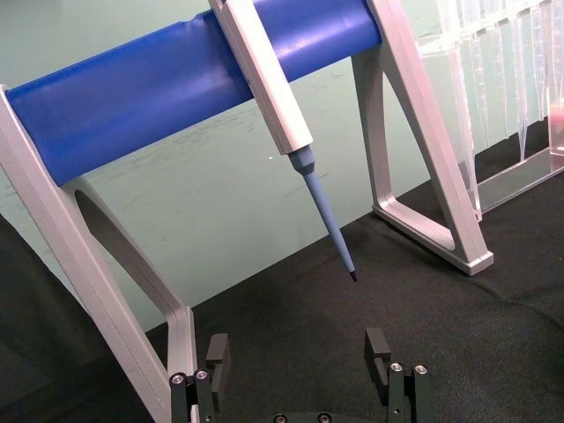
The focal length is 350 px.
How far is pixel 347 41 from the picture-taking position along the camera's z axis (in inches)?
10.41

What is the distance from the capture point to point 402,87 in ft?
0.90

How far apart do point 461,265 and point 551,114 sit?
0.750 feet

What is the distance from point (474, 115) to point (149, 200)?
0.76 meters

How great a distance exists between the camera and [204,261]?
698 mm

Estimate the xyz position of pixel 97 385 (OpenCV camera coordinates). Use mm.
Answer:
(-189, 182, 350)

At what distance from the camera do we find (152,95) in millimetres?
243

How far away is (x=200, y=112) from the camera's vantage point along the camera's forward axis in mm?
252

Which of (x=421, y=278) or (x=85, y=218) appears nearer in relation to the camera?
(x=85, y=218)

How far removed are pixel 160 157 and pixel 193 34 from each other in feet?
1.34

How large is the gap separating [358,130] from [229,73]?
0.54 m

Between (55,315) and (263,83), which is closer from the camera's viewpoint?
(263,83)

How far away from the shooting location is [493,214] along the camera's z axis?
1.173 feet

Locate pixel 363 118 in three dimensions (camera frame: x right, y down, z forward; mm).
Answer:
(83, -91, 359)

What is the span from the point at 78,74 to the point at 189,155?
401 mm

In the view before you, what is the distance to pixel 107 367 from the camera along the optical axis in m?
0.37

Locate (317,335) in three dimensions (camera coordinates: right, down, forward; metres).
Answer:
(0.030, 0.113, 0.304)

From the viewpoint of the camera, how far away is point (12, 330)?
51.2 cm

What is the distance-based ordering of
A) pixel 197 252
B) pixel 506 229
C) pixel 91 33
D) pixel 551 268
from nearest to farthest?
pixel 551 268 → pixel 506 229 → pixel 91 33 → pixel 197 252

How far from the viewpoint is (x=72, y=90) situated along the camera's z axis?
0.24m

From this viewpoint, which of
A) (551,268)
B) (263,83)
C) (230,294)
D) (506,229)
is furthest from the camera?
(230,294)

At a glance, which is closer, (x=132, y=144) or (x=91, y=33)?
(x=132, y=144)

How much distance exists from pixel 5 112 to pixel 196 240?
1.556ft
